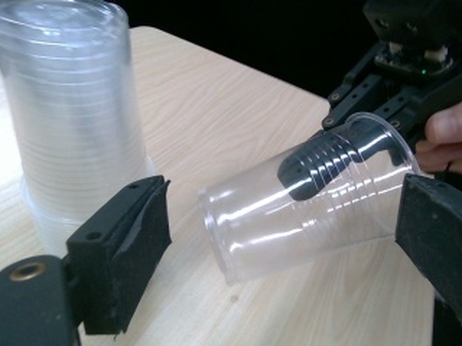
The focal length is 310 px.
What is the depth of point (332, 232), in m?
0.154
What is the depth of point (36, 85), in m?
0.123
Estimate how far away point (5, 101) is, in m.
0.363
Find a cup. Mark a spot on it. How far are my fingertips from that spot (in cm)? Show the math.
Where the fingertips would meet: pixel (279, 194), depth ≈ 11.4 cm
Cup: pixel (309, 205), depth ≈ 15.0 cm
Forward = object depth - fingertip depth = 15.0 - 11.4 = 3.6 cm
Right of the fingertips ≈ 1.7 cm
Down from the fingertips ≈ 0.8 cm
Straight-line distance = √(forward² + right² + down²) = √(3.6² + 1.7² + 0.8²) = 4.1 cm
